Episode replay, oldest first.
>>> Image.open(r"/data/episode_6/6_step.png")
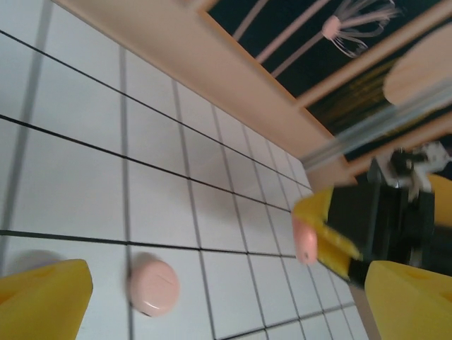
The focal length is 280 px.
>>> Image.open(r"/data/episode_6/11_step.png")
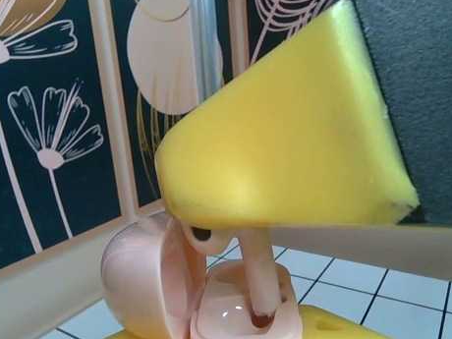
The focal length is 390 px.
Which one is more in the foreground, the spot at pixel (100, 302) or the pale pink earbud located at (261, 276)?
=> pale pink earbud located at (261, 276)
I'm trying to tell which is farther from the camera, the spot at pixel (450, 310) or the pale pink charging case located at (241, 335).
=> spot at pixel (450, 310)
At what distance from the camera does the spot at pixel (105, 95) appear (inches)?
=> 26.7
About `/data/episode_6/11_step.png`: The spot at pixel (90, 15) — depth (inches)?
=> 25.3
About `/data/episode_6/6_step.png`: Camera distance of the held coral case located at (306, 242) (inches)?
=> 9.5
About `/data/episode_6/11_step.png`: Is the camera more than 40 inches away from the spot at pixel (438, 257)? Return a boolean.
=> false
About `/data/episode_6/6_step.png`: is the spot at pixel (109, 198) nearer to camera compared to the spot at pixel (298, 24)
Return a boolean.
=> true
